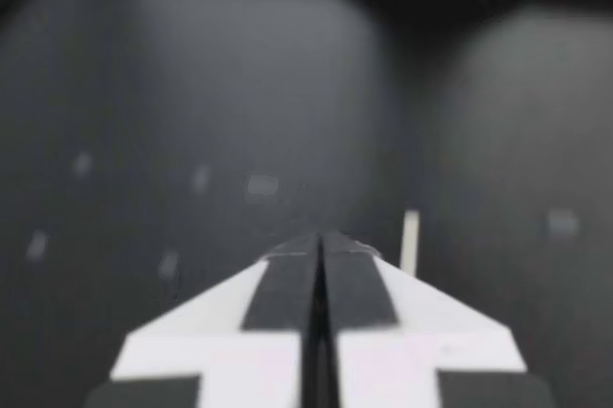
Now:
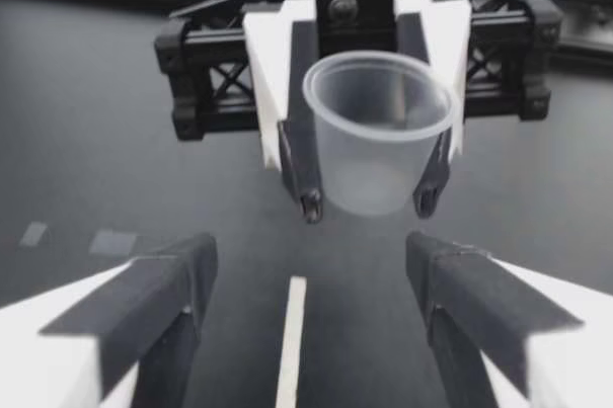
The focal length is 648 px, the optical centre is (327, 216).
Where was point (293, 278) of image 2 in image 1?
[407, 212]
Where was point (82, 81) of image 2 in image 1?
[221, 42]
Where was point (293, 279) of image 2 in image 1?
[407, 213]
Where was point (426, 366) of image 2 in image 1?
[518, 286]
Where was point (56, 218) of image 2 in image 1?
[215, 164]
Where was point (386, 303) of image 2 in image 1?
[485, 233]
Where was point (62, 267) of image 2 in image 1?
[225, 205]
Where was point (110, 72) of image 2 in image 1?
[243, 32]
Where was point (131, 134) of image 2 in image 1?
[266, 89]
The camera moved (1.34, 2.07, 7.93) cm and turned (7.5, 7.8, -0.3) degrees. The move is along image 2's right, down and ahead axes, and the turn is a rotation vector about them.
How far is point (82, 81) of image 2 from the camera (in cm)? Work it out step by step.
Same point in image 1: (221, 42)
Lens distortion: small
Without the rotation = (221, 42) rotated by (-7.5, -7.8, 0.3) degrees = (132, 126)
Disparity in x = 132 − 82 = 50 px
Pixels from centre = 132 − 327 = -195 px
Depth = (focal length × move right − pixels from centre × move ahead) ÷ disparity = (648 × 1.34 − (-195) × 7.93) ÷ 50 = (868.32 − (-1546.35)) ÷ 50 = 2414.67 ÷ 50 = 48.3 cm
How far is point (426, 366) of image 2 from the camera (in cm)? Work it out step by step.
Same point in image 1: (518, 286)
Lens distortion: small
Without the rotation = (518, 286) rotated by (-7.5, -7.8, 0.3) degrees = (428, 371)
Disparity in y = 371 − 366 = 5 px, too small to triangulate
Depth by eye ≈ 33.0 cm
